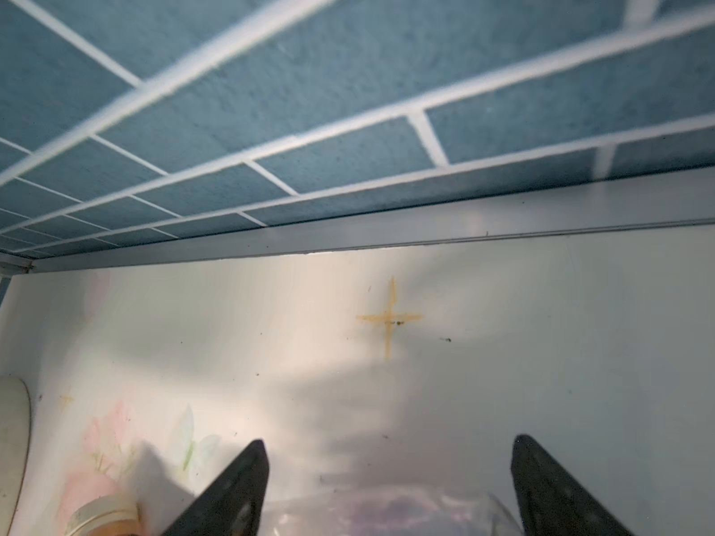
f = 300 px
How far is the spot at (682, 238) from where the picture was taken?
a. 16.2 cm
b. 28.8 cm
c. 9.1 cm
c
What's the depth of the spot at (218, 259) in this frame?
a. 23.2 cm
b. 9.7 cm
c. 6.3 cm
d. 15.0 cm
a
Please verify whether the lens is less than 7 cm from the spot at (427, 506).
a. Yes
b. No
b
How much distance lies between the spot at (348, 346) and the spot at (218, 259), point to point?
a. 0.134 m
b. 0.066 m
a
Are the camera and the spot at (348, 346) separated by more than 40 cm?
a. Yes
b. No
b
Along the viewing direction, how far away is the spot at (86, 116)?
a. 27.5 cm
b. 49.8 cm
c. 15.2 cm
c
